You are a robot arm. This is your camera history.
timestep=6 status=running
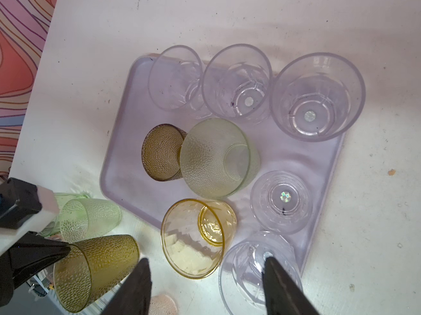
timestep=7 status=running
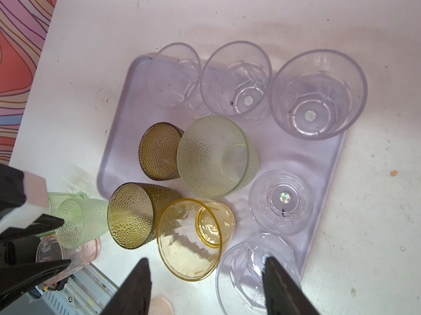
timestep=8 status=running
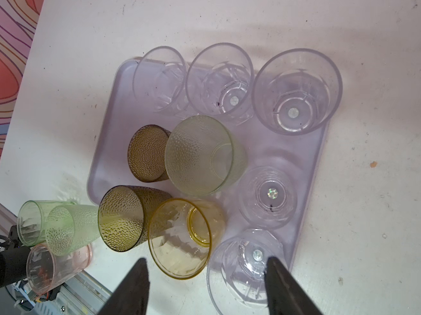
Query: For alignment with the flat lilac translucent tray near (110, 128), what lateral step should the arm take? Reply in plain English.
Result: Close to 17.8 centimeters left.
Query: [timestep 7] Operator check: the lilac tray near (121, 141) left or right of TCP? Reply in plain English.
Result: Left, I think.
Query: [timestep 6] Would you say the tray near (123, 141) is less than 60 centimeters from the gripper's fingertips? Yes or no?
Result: Yes
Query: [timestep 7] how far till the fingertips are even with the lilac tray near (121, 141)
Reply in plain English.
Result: Approx. 32.0 centimeters.
